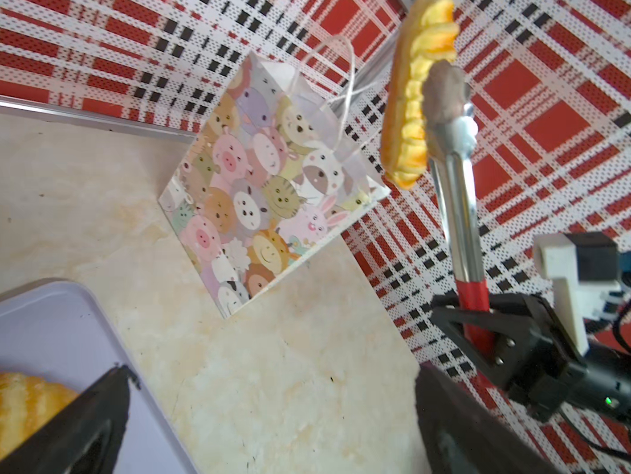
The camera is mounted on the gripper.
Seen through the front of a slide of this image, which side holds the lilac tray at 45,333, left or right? left
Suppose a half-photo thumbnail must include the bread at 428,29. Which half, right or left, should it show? right
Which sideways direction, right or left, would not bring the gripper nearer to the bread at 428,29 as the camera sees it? left
